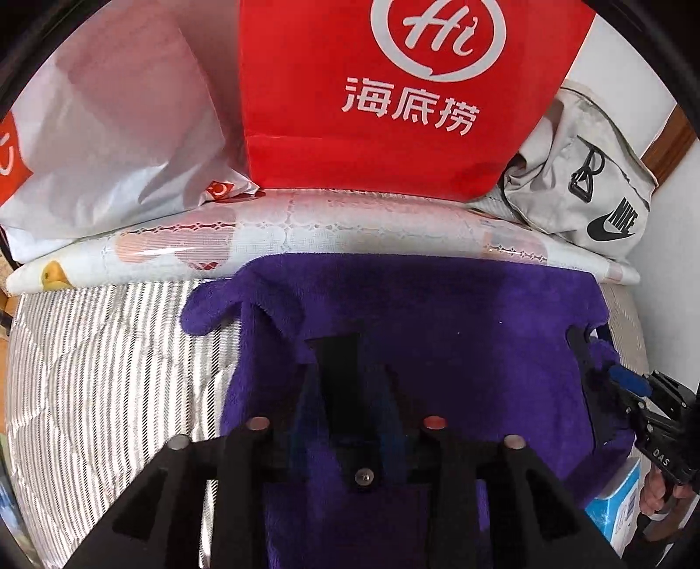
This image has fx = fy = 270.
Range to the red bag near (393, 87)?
About 0.13 meters from the camera.
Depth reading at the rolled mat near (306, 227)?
0.15 meters.
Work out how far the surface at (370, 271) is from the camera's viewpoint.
I'd say 0.15 meters.
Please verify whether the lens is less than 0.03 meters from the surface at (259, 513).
No.
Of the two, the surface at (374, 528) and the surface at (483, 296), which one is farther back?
That would be the surface at (483, 296).
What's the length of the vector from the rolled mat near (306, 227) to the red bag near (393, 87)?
~0.11 meters
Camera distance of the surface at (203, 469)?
Depth: 0.06 meters.
